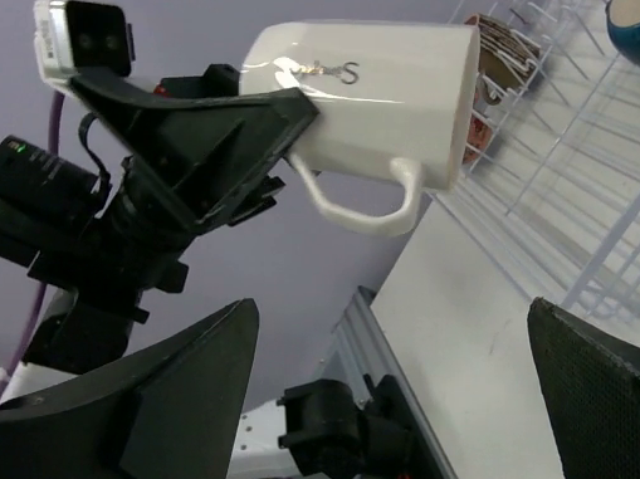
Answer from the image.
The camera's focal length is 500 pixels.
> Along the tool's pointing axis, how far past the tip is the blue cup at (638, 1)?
Roughly 31.2 cm
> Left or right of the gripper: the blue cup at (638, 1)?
Right
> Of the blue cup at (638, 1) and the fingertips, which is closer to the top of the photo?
The blue cup at (638, 1)
